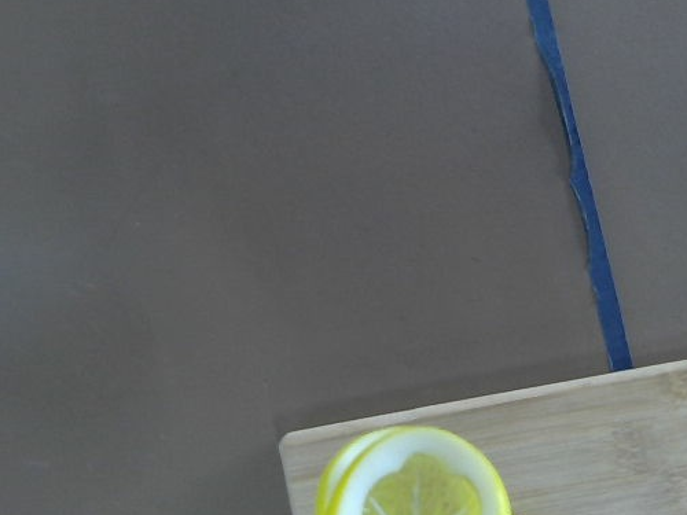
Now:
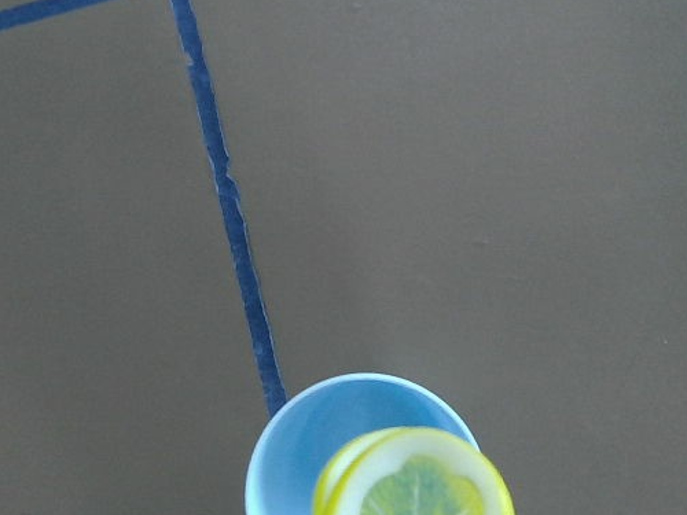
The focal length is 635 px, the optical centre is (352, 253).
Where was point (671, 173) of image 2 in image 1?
[158, 79]
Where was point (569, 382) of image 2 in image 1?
[60, 253]
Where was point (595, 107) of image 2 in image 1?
[103, 20]
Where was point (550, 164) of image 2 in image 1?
[62, 68]
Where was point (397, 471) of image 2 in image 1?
moved
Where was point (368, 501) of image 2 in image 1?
moved
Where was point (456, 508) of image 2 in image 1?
moved
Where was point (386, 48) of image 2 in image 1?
out of view
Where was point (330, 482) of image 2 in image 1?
moved
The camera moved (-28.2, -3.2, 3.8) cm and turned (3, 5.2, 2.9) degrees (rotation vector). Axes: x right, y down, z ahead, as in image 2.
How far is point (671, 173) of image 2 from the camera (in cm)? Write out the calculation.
Match in image 1: (158, 79)
Lens distortion: small
With the camera's turn undone = (158, 79) rotated by (-3, -5.2, -2.9) degrees = (88, 121)
Parallax in x = 88 - 671 = -583 px
Pixels from centre = 88 - 352 = -264 px
Depth = (focal length * move right - pixels from centre * move ahead) / parallax = (635 * (-28.2) - (-264) * 3.8) / (-583) = (-17907 - (-1003.2)) / (-583) = -16903.8 / (-583) = 29.0 cm
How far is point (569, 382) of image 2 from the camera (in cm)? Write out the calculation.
Match in image 1: (60, 253)
Lens distortion: small
With the camera's turn undone = (60, 253) rotated by (-3, -5.2, -2.9) degrees = (-12, 304)
Parallax in x = -12 - 569 = -581 px
Pixels from centre = -12 - 352 = -364 px
Depth = (focal length * move right - pixels from centre * move ahead) / parallax = (635 * (-28.2) - (-364) * 3.8) / (-581) = (-17907 - (-1383.2)) / (-581) = -16523.8 / (-581) = 28.4 cm
